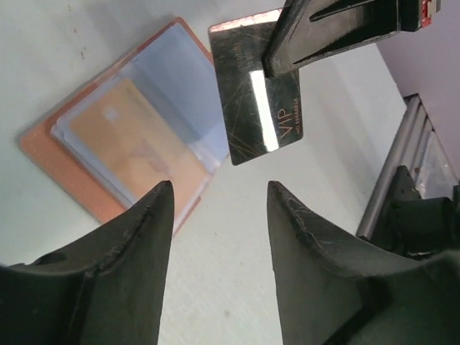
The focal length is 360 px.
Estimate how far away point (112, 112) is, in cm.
21.6
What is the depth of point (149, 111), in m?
0.23
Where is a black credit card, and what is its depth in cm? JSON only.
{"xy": [262, 109], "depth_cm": 21.0}
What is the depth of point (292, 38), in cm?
19.9
